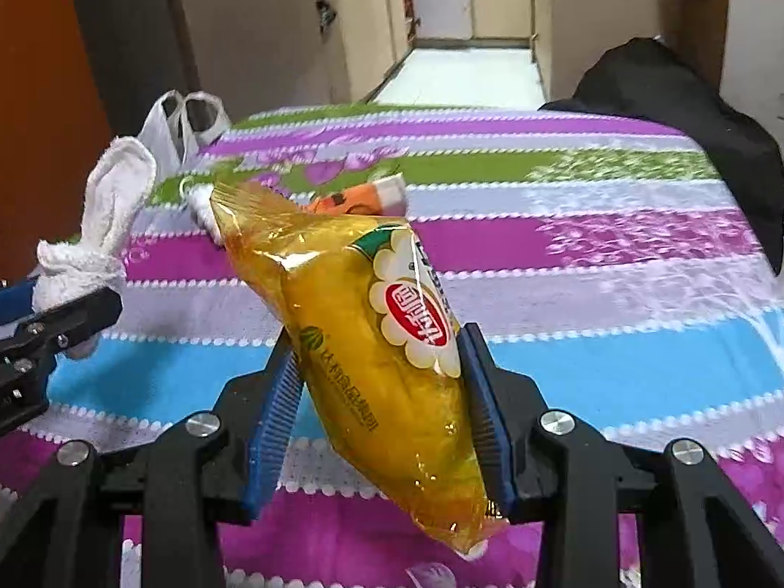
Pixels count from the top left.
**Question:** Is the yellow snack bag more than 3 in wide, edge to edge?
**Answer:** Nope.

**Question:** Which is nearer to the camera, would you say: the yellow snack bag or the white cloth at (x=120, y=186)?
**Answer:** yellow snack bag

